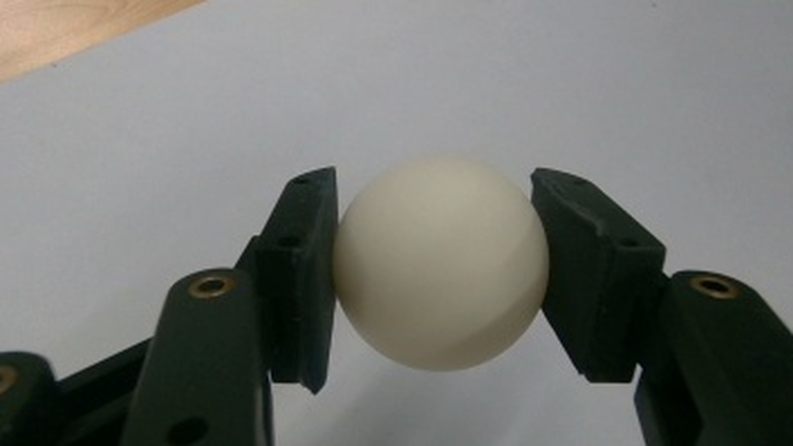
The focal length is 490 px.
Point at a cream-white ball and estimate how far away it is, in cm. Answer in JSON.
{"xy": [440, 276], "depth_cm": 9.2}
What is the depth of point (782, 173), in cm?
23.0
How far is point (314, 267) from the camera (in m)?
0.086
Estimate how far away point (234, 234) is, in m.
0.176
